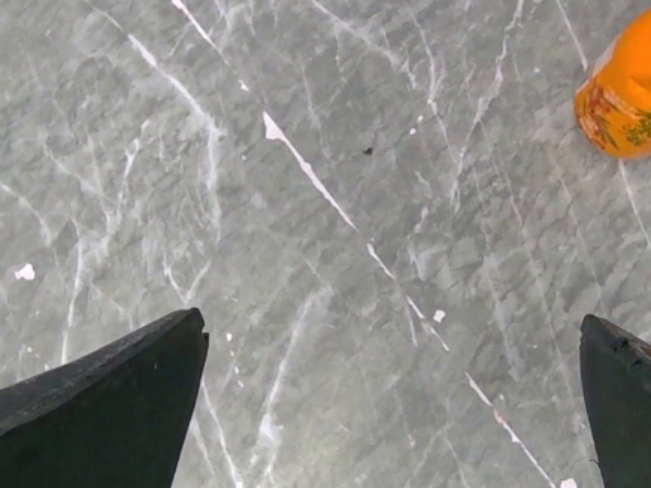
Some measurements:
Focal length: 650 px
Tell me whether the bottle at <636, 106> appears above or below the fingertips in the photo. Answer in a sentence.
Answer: The bottle at <636, 106> appears above the fingertips in the photo.
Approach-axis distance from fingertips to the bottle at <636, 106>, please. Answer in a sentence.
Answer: Along the tool axis, the bottle at <636, 106> sits beyond the tool tip by 18.4 cm.
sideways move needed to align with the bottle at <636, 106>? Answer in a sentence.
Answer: To be in line with the bottle at <636, 106>, the fingertips should slide 11.5 cm to the right.
